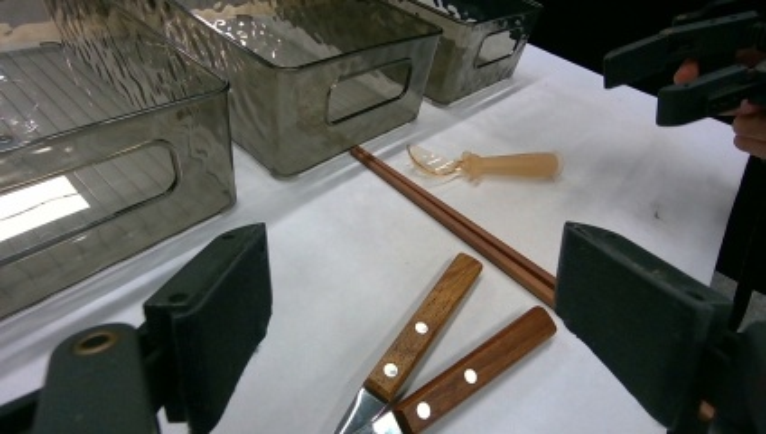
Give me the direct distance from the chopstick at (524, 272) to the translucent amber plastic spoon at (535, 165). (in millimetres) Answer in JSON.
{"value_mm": 104}
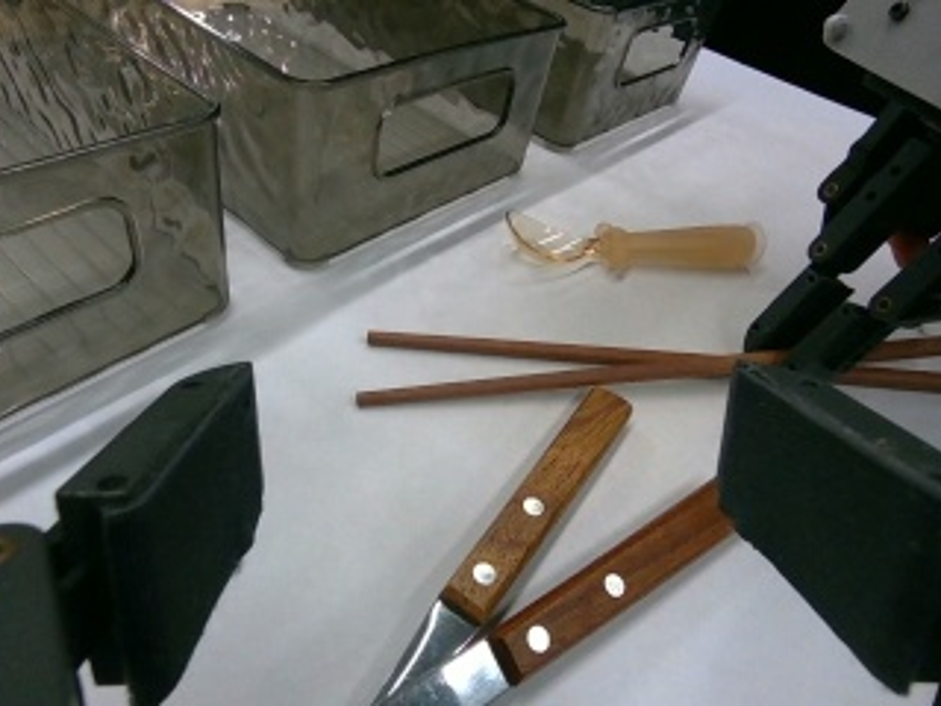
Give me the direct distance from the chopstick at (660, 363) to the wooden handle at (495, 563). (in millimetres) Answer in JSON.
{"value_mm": 116}
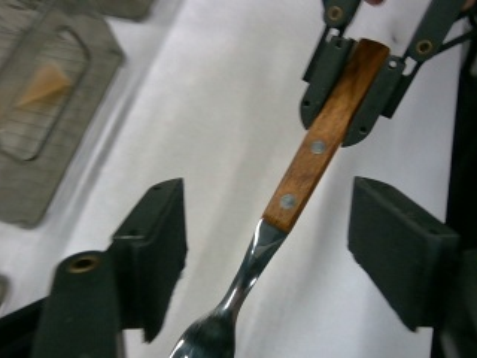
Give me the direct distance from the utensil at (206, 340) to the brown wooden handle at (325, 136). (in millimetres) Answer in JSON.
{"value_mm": 80}
